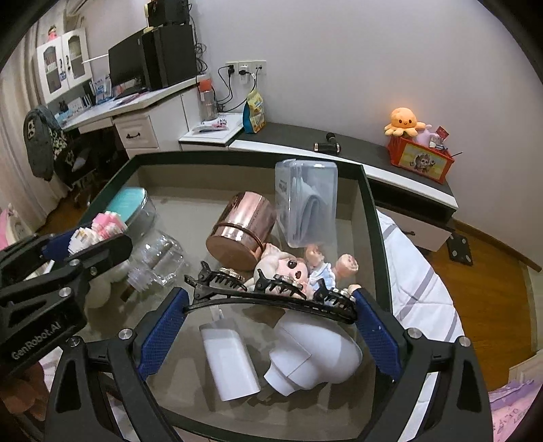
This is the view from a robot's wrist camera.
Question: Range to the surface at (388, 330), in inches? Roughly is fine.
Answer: approximately 3 in

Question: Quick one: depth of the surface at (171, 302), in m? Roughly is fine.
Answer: approximately 0.09 m

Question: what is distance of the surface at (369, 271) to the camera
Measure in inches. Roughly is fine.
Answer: approximately 6 in

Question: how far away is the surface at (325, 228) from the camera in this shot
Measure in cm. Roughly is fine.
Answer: approximately 14 cm

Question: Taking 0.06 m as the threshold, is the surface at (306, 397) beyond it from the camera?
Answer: yep

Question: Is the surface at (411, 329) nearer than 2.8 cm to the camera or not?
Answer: nope

